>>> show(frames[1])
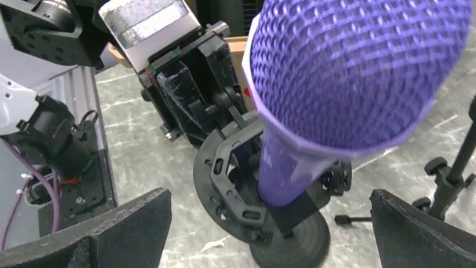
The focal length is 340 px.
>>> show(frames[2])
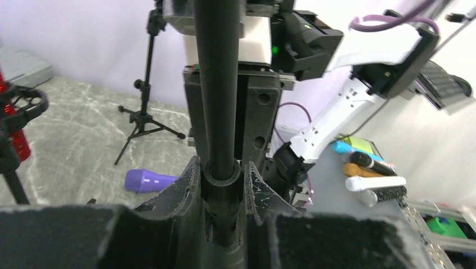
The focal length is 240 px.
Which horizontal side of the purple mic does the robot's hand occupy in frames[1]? Left
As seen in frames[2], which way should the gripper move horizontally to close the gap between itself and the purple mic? Left
